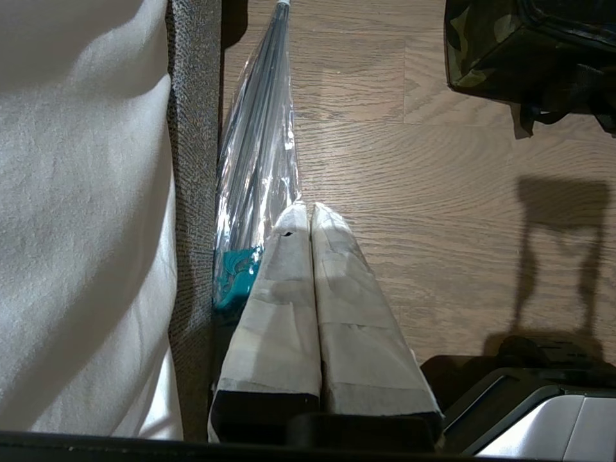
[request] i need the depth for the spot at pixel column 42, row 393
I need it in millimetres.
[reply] Looks like 120 mm.
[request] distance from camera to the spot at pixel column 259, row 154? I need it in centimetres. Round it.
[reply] Maybe 56 cm.
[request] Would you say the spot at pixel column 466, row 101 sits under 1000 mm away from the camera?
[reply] Yes
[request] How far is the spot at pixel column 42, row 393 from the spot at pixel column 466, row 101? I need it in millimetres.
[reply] It comes to 640 mm.
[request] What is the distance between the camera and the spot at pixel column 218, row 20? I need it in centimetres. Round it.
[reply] It's about 46 cm away.
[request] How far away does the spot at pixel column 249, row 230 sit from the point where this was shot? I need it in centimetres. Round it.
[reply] Depth: 52 cm.
